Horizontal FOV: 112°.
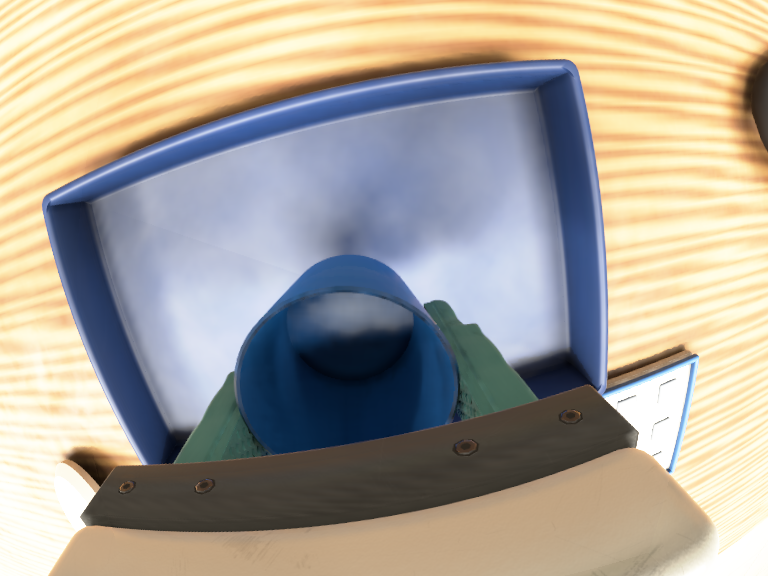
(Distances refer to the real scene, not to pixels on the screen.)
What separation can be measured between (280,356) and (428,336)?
2.39 inches

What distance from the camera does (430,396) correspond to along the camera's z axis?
0.134m

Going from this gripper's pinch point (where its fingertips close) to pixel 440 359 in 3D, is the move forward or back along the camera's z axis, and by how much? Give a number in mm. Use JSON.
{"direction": "back", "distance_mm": 56}

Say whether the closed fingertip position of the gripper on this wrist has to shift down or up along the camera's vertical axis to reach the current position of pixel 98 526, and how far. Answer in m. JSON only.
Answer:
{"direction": "down", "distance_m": 0.022}

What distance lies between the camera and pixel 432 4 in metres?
0.210

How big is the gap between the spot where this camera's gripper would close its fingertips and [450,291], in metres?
0.094

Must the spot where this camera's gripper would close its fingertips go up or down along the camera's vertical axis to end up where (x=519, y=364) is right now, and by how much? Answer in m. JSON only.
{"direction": "down", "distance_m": 0.031}

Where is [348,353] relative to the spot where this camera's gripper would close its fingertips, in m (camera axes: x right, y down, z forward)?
(-0.003, 0.005, -0.008)

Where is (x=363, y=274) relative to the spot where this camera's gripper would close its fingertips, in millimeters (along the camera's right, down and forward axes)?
(7, -29, -61)

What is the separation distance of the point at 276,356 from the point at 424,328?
0.059 metres

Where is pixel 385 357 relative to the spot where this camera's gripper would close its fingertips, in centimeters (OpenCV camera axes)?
(1.4, 0.7, -0.6)

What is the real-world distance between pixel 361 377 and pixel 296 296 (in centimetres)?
8.7

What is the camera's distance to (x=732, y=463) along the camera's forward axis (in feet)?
1.165

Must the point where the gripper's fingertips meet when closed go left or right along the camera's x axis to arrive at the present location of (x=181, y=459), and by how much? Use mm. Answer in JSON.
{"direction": "left", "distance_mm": 42}

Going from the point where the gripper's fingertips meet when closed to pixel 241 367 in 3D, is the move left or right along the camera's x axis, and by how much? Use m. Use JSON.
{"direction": "left", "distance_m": 0.029}

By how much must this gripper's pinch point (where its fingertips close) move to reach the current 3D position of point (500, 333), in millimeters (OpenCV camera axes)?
(95, 7, 81)

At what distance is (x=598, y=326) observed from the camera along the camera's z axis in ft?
0.733

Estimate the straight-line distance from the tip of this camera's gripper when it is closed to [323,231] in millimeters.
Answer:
86

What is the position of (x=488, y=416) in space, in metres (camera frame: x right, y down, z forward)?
(0.020, 0.025, 0.072)

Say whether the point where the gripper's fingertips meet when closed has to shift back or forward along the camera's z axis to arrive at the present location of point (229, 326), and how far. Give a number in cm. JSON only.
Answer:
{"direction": "forward", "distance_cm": 6.8}
